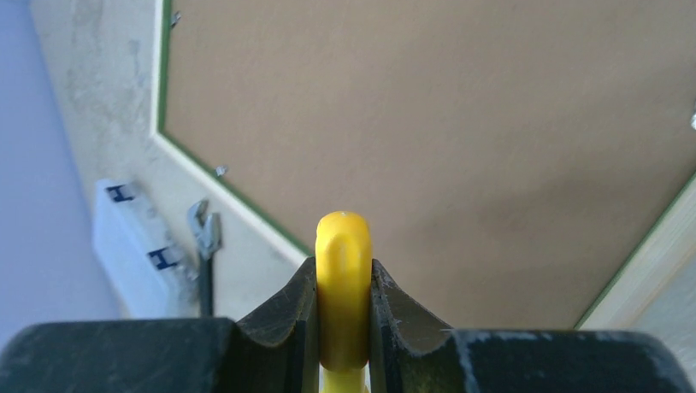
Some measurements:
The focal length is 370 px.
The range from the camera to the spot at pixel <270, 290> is 14.0 inches.
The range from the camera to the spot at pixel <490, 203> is 7.7 inches.
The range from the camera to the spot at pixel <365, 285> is 4.2 inches.
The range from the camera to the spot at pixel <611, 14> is 5.9 inches.
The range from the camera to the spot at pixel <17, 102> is 25.2 inches.
